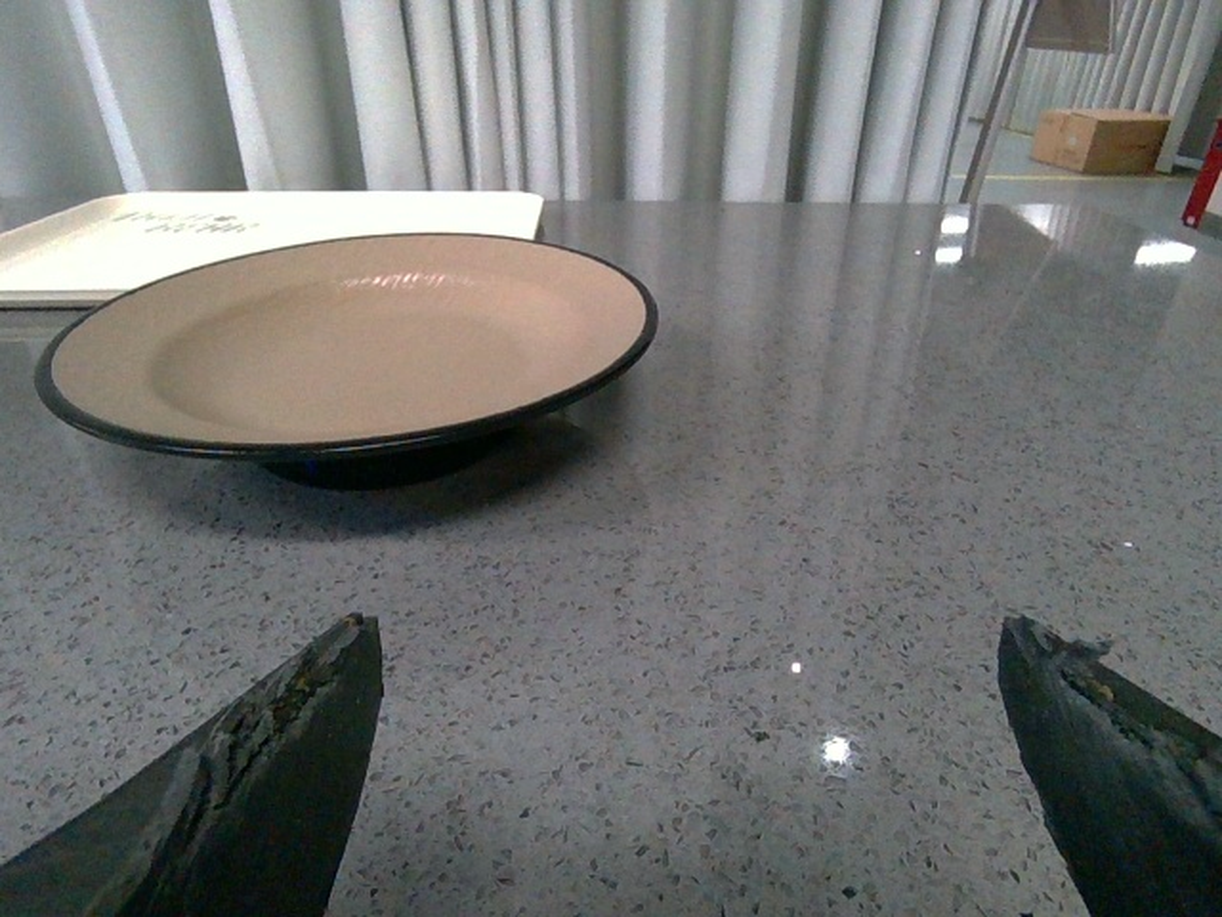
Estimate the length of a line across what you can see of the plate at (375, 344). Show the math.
Physical size: about 21.4 cm
Edge pixels: (37, 387), (654, 310)
Apparent size = sqrt((654 - 37)^2 + (387 - 310)^2) = 622 px
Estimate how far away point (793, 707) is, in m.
0.193
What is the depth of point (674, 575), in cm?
23.8
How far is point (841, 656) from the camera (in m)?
0.209
